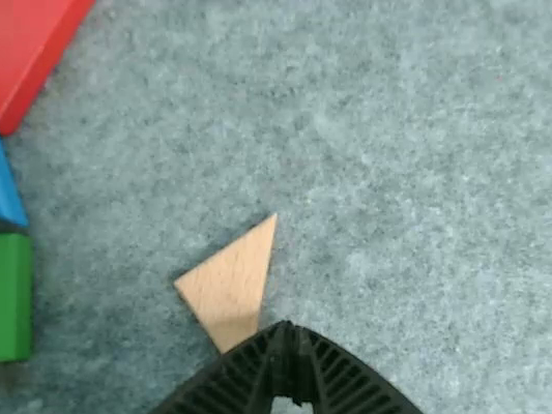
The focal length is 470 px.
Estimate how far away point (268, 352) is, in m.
0.108
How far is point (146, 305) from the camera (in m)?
0.136
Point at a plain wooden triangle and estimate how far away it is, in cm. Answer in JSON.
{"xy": [223, 289], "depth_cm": 12.9}
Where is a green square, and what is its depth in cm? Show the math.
Location: (4, 253)
Endpoints: (6, 234), (6, 360)
Span in the image = 360 − 234 = 126 px
Actual span ≈ 3.4 cm
Distance from the camera = focal length × actual span / span in the image = 470 × 3.4 / 126 = 12.7 cm
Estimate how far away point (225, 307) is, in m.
0.128
